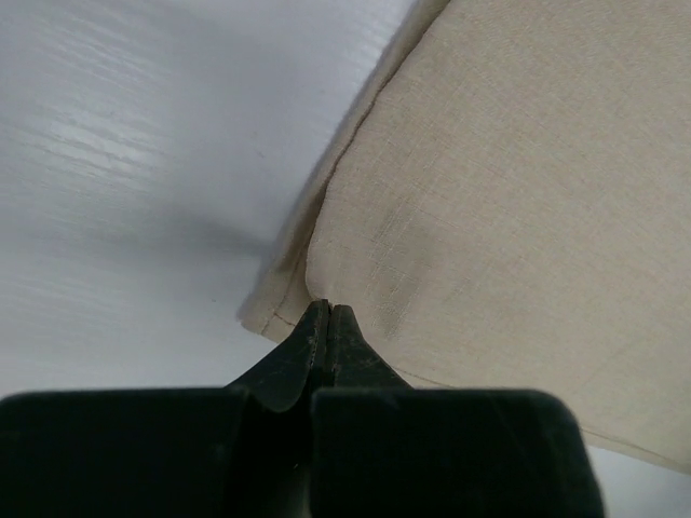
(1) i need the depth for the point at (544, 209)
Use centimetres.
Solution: 18.4
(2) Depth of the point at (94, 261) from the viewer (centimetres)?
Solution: 14.9
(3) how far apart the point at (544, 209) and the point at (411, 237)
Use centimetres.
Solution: 6.2
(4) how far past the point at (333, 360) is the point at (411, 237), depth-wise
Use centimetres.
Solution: 8.3
